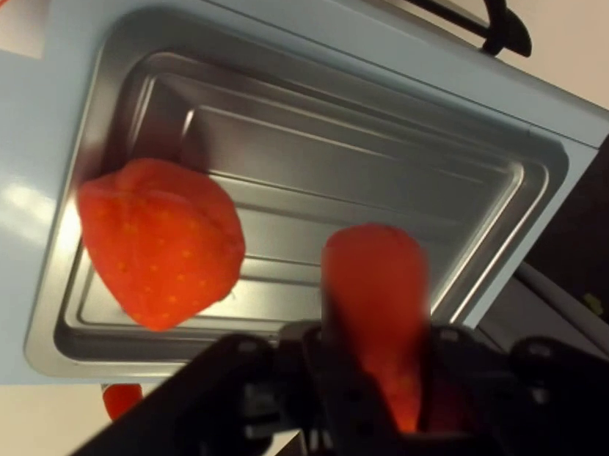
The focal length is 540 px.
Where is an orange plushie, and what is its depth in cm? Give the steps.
Position in the image: (159, 221)
Endpoints: (128, 162), (200, 310)
Apparent size = √((200 - 128)² + (310 - 162)²) = 165 px
Actual size ≈ 5.3 cm
Distance from the camera = focal length · actual size / apparent size = 540 · 5.3 / 165 = 17.3 cm
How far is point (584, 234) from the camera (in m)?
2.228
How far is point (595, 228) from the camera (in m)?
2.225
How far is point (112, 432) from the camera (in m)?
0.094
